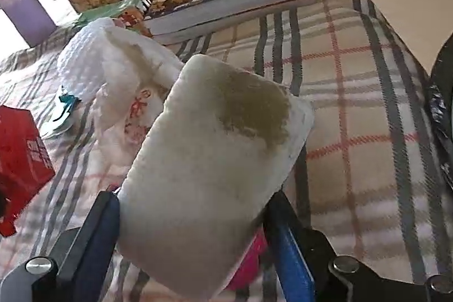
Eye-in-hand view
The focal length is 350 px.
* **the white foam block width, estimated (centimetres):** 4.6
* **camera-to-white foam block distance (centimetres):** 10.6
